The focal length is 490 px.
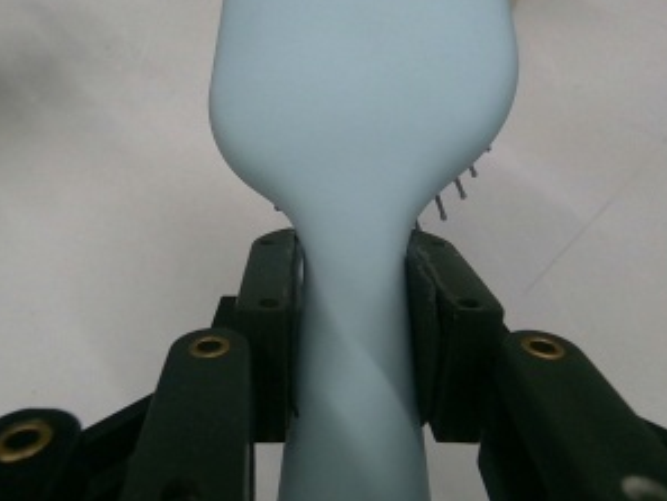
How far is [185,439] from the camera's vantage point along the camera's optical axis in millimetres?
55

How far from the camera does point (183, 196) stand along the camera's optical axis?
0.821 feet

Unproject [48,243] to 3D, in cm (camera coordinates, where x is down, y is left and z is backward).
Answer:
(-0.3, 14.1, -23.3)

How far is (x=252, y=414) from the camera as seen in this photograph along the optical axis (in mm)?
64

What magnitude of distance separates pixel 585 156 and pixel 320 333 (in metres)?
0.23

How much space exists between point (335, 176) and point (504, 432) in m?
0.05

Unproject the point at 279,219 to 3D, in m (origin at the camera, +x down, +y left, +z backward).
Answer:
(-0.016, 0.027, -0.243)

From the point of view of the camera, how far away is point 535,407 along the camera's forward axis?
0.06 metres

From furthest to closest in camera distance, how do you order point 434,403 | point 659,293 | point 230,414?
point 659,293
point 434,403
point 230,414

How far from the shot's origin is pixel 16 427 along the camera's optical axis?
0.06 m

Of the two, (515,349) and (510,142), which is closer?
(515,349)

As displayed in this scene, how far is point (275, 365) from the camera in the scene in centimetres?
7.6

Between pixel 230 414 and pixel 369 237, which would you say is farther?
pixel 369 237

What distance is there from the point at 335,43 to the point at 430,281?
0.05 meters

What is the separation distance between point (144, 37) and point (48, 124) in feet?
0.31

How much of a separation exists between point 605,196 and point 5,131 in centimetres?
33.4

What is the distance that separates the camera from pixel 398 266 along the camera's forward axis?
0.311 ft

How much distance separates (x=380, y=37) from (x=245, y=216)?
0.538 feet

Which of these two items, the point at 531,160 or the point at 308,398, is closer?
the point at 308,398

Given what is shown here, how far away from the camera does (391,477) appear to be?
8.7cm

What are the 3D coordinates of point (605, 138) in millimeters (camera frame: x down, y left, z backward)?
(-61, -148, -275)

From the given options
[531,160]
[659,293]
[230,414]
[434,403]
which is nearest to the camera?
[230,414]

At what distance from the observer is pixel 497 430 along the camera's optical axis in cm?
7.3
